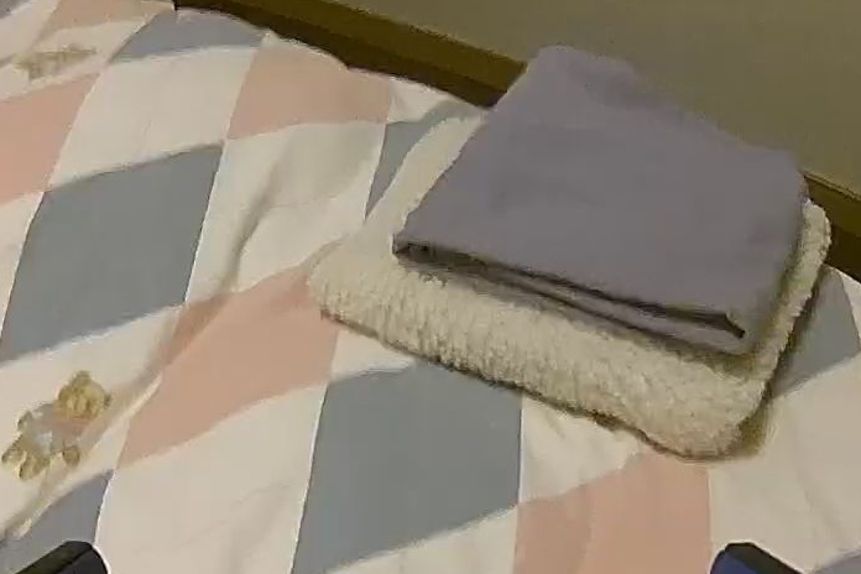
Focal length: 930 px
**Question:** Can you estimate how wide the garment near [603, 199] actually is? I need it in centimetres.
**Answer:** 21.8 cm

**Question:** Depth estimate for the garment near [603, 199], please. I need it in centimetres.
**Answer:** 55.0 cm

